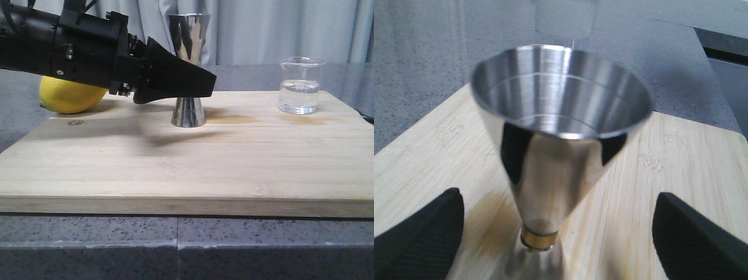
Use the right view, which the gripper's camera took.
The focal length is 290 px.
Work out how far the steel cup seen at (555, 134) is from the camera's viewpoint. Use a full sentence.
The distance from the camera to the steel cup seen at (555, 134) is 0.059 m.
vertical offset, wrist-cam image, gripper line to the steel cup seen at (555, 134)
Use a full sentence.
Looking through the wrist camera, the vertical separation between the gripper's forward line and the steel cup seen at (555, 134) is 0.050 m up.
